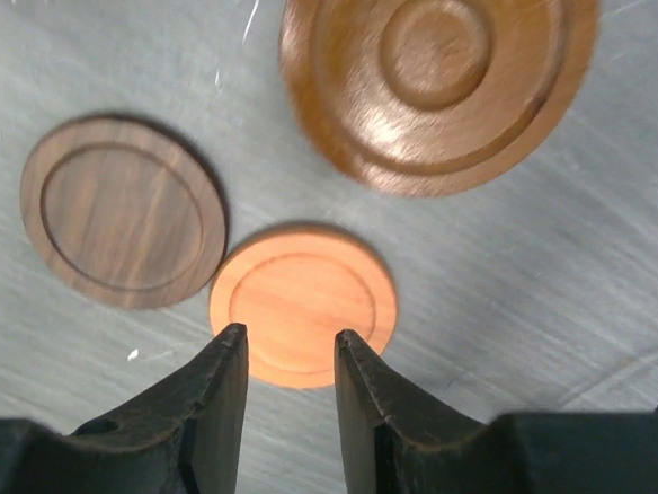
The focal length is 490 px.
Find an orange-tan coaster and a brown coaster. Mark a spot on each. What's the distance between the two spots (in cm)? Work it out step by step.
Orange-tan coaster: pixel (303, 287), depth ≈ 22.5 cm
Brown coaster: pixel (121, 205), depth ≈ 20.7 cm
Offset in the image plane ≈ 8.5 cm
Depth offset = 22.5 - 20.7 = 1.8 cm
Straight-line distance = √(offset in the image plane² + depth offset²) = √(8.5² + 1.8²) = 8.7 cm
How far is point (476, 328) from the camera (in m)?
0.242
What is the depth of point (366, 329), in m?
0.236
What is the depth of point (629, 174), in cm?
20.1
